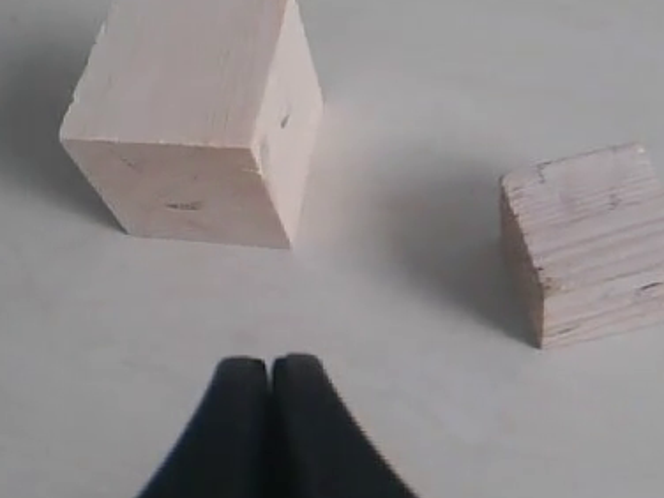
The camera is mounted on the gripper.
Question: How far ahead of the fingertips, along the gripper's axis, is the smallest whitish cube at pixel (601, 253)? Tell me briefly.
Answer: Close to 0.165 metres.

Question: What lateral offset separates the grainy cube at pixel (193, 117) from the gripper's fingertips? Tell me briefly.
Answer: 0.023 metres left, more or less.

Question: Determine the axial distance between the fingertips and the grainy cube at pixel (193, 117). Answer in a sentence.
Answer: I'd say 0.213 metres.

Question: Which side of the fingers is the smallest whitish cube at pixel (601, 253) on, and how far over? Answer in a sentence.
Answer: It's 0.116 metres right.

